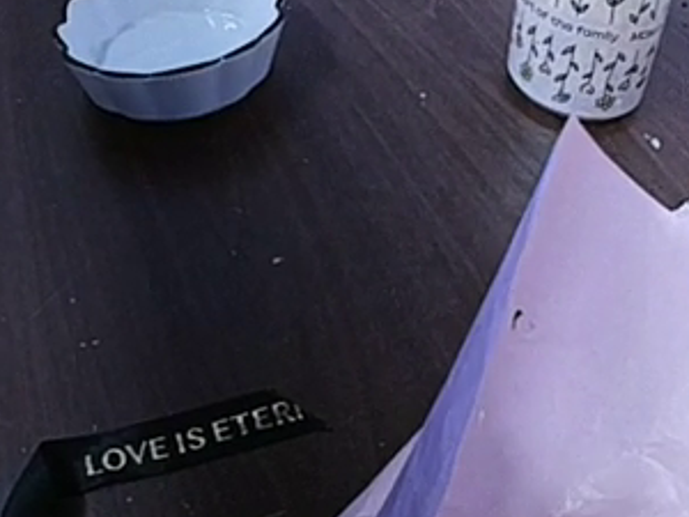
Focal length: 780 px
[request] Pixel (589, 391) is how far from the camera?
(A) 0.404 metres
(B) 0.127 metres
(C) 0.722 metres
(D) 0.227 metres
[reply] (D)
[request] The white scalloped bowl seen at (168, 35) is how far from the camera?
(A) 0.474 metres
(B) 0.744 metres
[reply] (A)
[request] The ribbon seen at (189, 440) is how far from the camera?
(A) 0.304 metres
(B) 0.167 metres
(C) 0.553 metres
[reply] (A)
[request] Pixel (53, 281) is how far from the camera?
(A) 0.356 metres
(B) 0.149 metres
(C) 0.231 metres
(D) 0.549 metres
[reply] (A)
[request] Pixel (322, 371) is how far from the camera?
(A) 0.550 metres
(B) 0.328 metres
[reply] (B)
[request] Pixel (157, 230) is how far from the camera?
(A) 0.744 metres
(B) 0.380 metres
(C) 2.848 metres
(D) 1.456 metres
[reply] (B)
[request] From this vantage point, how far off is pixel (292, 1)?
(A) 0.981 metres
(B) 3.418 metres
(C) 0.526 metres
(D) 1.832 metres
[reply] (C)
